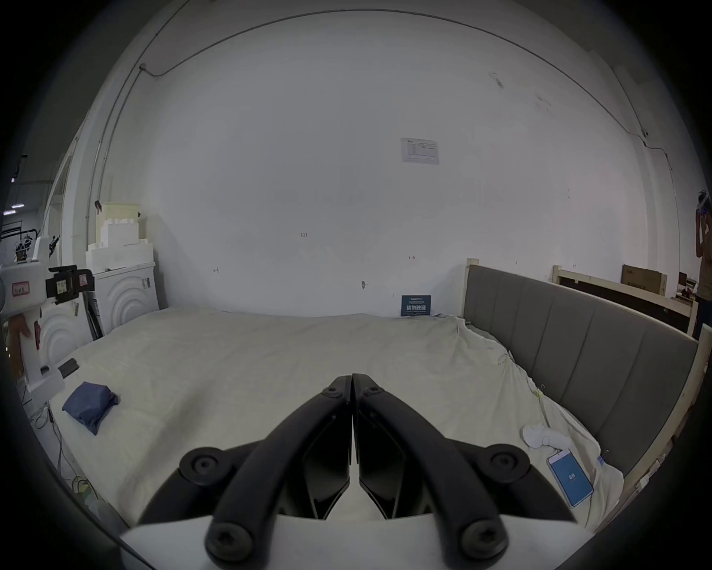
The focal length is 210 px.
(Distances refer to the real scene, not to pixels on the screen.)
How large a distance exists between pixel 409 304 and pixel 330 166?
91.6cm

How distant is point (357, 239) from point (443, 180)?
61.3 centimetres

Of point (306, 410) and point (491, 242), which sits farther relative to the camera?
point (491, 242)

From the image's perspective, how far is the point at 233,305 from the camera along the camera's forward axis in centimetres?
124.1

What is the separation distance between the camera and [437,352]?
2.325ft

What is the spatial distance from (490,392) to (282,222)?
4.052ft

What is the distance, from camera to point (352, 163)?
1058 mm

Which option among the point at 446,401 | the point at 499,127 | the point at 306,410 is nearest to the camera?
the point at 306,410

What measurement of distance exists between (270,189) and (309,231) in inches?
14.34

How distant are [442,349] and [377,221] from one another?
736mm

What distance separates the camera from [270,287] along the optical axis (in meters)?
1.209

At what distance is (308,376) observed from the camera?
0.603 meters

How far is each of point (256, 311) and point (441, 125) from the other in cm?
164.9

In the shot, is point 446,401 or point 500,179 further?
point 500,179

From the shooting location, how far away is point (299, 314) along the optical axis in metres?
1.230

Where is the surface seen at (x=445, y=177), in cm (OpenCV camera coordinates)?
(51.9, -62.2, 105.0)

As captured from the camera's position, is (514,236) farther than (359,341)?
Yes

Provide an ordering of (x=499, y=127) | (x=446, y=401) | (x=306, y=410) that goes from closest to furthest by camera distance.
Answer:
(x=306, y=410)
(x=446, y=401)
(x=499, y=127)

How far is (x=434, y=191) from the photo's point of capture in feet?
3.512

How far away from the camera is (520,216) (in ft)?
3.483

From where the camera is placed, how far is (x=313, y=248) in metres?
1.158

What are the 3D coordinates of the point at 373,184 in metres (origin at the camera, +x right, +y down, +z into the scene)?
(0.098, -0.559, 1.079)

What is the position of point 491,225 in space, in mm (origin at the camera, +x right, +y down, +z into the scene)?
(830, -365, 1088)
